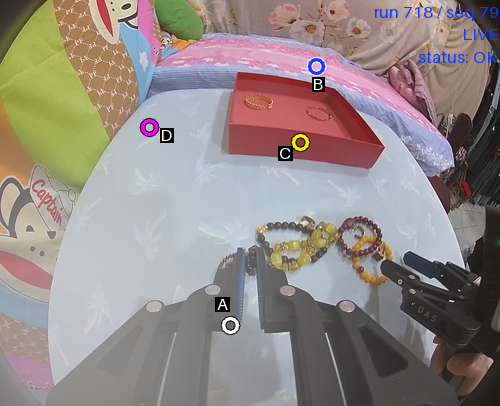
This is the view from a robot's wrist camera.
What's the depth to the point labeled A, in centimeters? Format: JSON {"answer_cm": 6.0}
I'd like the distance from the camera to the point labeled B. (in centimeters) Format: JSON {"answer_cm": 57.0}
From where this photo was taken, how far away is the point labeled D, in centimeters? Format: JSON {"answer_cm": 28.4}
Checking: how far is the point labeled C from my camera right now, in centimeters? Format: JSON {"answer_cm": 24.2}
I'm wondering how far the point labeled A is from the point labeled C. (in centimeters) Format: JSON {"answer_cm": 23.3}
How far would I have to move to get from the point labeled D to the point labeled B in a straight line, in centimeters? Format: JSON {"answer_cm": 64.7}
